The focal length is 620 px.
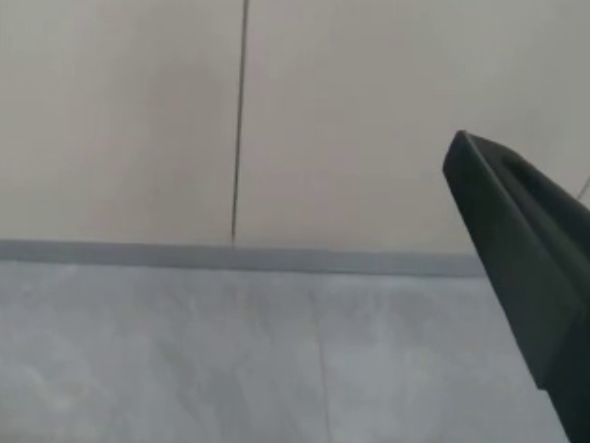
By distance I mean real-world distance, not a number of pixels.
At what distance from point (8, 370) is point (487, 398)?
0.61m

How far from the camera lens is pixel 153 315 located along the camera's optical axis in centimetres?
82.8

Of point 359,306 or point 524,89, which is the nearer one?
point 524,89

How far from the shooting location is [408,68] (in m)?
0.63

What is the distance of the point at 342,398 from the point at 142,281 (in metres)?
0.31

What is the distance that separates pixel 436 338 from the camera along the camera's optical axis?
2.849 feet

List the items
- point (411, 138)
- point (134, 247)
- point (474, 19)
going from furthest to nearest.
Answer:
point (134, 247), point (411, 138), point (474, 19)

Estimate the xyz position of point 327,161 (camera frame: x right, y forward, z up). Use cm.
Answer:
(3.3, 70.8, 7.0)

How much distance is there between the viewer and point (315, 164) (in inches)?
27.99

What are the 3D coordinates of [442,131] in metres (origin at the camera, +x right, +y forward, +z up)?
(0.155, 0.695, 0.100)

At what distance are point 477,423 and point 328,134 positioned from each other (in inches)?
15.90

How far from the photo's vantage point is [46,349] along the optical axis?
0.78 meters

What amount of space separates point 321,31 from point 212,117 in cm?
14.7

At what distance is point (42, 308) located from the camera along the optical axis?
809mm

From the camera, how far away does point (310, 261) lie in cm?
88.1

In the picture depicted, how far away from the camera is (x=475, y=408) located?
0.82 m

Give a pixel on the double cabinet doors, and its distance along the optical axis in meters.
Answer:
(234, 27), 0.574 meters

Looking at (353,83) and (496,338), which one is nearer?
(353,83)
